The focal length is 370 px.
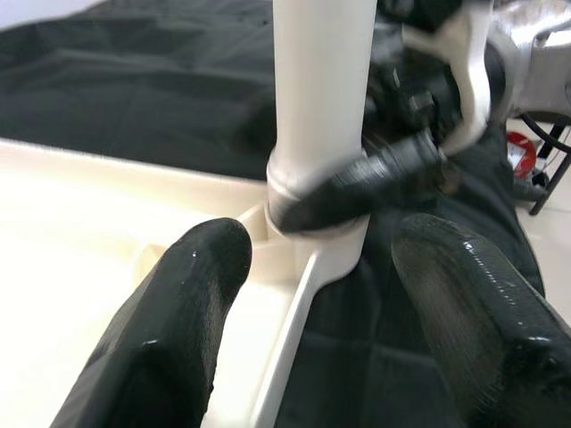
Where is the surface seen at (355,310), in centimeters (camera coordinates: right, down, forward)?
(3.7, 5.2, 19.6)

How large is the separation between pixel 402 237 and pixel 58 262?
0.213 m

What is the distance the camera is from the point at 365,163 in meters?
0.154

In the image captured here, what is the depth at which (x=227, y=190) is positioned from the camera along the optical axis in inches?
8.54

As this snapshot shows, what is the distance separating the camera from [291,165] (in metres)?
0.164

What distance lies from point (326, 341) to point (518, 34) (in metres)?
0.184

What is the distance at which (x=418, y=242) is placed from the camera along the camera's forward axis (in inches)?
3.35

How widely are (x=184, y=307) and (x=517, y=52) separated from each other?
0.670 feet

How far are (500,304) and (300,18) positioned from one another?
0.364 ft

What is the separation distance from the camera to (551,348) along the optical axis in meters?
0.053

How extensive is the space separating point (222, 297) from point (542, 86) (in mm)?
208

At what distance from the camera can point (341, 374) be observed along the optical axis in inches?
6.77

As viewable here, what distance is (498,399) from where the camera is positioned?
0.198ft

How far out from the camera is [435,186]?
0.536 ft

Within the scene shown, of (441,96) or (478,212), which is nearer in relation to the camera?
(441,96)

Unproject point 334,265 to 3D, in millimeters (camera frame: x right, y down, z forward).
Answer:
(25, 27, 196)

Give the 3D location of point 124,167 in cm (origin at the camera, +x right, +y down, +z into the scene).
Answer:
(-10.6, -3.1, 23.6)

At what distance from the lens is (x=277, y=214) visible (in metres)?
0.174

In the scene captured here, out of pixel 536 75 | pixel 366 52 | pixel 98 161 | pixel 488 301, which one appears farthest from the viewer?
pixel 98 161

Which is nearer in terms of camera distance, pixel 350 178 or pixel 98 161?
pixel 350 178

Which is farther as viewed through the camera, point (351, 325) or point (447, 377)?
point (351, 325)

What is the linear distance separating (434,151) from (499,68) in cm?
7.0

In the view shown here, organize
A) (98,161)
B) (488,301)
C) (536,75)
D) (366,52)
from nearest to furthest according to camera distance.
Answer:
(488,301) < (366,52) < (536,75) < (98,161)
